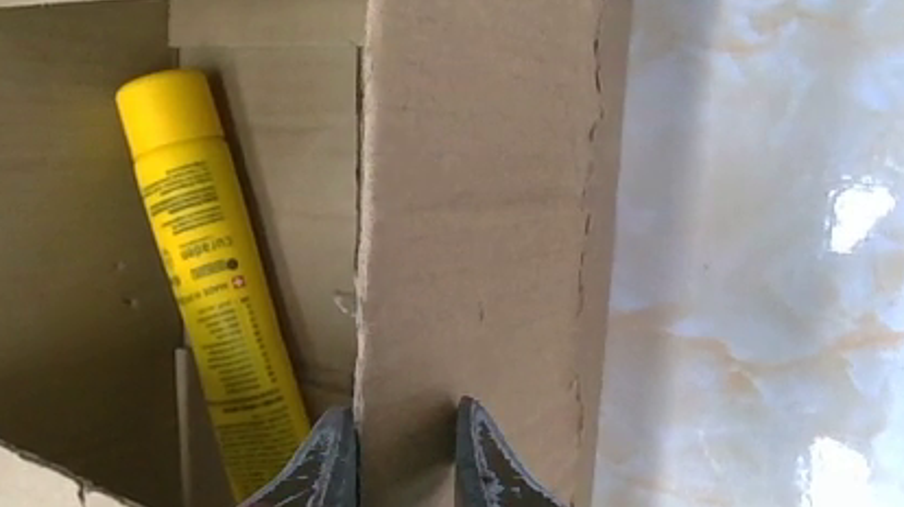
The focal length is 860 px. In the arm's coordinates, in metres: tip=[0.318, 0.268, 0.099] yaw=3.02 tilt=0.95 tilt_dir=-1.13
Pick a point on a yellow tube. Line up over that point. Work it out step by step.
Yellow tube: at (184, 169)
Where the gripper would land: (564, 375)
Offset right in the image ≈ -0.122 m
Offset up in the image ≈ 0.049 m
Image right, in the arm's axes = (cos(yaw), sin(yaw)) = (cos(3.02), sin(3.02)) = (-0.993, 0.121)
Image up, in the arm's axes = (-sin(yaw), cos(yaw)) = (-0.121, -0.993)
Move = offset right * image right + offset up * image up = -0.122 * (-0.993, 0.121) + 0.049 * (-0.121, -0.993) = (0.115, -0.063) m
Goal = tip + move = (0.318, 0.268) + (0.115, -0.063) = (0.433, 0.205) m
Distance to move = sqrt(0.115^2 + (-0.063)^2) = 0.131 m
Lined up before the move (within 0.02 m)? 0.131 >= 0.02, so no
